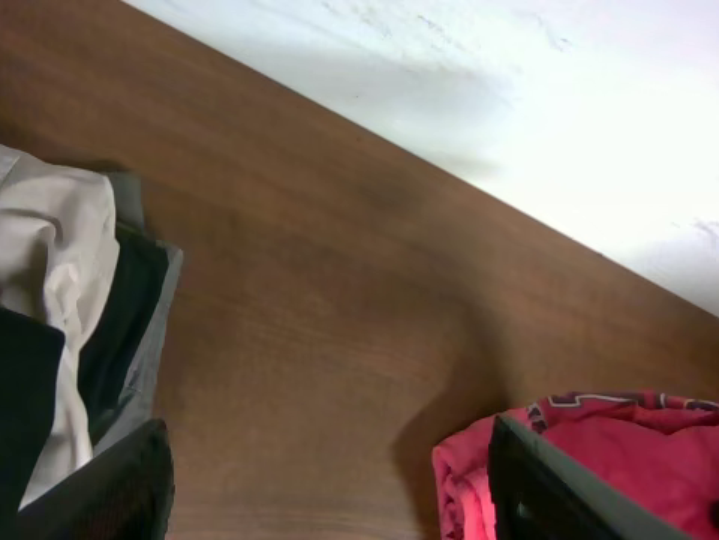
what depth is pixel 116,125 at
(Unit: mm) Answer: 385 mm from the camera.
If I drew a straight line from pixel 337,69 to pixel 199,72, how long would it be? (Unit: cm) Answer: I'd say 12.8 cm.
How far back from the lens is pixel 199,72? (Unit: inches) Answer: About 17.2 in.
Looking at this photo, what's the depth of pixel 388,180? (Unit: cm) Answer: It's roughly 53.2 cm from the lens.
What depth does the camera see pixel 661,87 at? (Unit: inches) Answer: Roughly 16.9 in from the viewpoint.
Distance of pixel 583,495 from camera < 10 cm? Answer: Yes.
